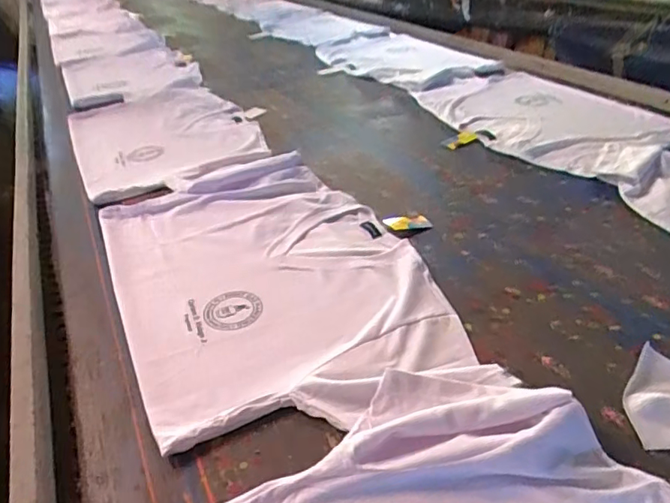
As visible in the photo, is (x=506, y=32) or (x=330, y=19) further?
(x=506, y=32)

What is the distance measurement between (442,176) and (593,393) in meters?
0.484

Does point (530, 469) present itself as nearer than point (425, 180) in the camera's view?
Yes

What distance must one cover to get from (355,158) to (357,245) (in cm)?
30.9

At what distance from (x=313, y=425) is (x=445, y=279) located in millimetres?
287

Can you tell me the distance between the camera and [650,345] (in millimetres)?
581

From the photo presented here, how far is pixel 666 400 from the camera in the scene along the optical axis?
518 millimetres

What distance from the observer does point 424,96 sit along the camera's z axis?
4.031 ft

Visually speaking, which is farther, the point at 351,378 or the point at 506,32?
the point at 506,32

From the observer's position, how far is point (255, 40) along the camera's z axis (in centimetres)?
175.6

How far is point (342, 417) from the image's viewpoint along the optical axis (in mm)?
528

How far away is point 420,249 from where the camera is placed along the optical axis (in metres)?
0.767

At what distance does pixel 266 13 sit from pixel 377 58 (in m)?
0.543

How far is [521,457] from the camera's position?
1.524 feet

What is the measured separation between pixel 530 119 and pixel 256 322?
0.759m

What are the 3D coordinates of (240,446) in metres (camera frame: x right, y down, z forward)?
(-0.092, 0.189, 0.517)

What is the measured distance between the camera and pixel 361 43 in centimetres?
157.9

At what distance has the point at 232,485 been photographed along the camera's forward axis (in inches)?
18.85

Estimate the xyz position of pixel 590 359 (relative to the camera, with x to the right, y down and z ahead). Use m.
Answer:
(0.274, 0.116, 0.589)

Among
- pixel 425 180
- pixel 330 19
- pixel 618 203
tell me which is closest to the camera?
pixel 618 203

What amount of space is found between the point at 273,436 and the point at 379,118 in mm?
781

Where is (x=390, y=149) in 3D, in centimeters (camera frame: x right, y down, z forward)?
(10.6, -19.6, 103.7)

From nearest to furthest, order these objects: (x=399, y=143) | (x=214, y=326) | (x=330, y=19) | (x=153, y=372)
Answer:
(x=153, y=372) → (x=214, y=326) → (x=399, y=143) → (x=330, y=19)
